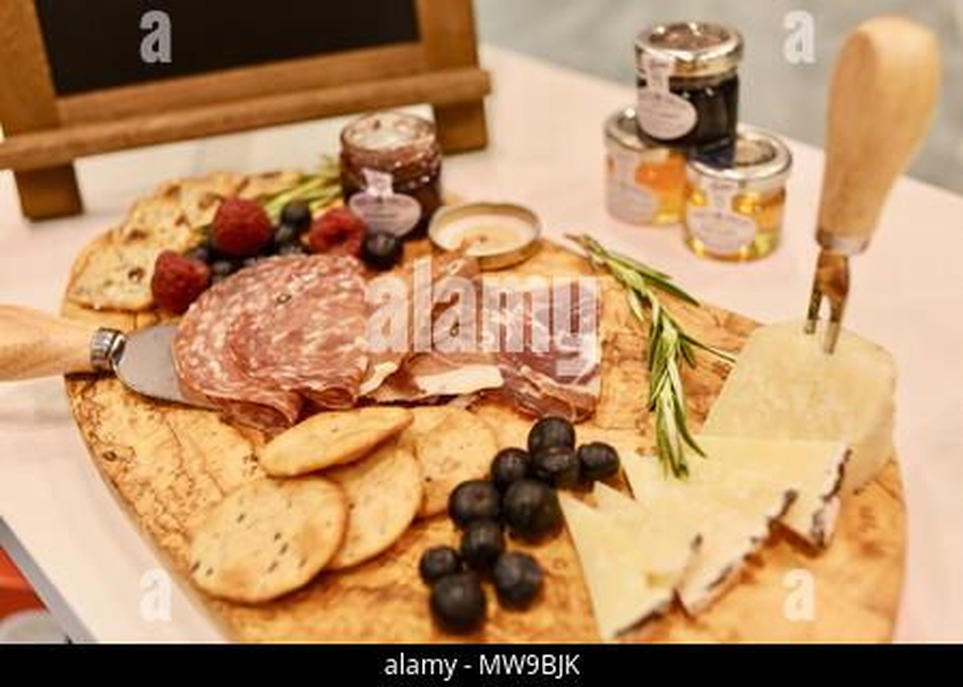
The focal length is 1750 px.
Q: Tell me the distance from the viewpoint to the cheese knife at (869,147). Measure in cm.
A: 55.4 centimeters from the camera.
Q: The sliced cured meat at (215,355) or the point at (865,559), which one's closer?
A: The point at (865,559), by the look of it.
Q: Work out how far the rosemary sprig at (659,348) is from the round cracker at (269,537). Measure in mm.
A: Somewhere around 172 millimeters.
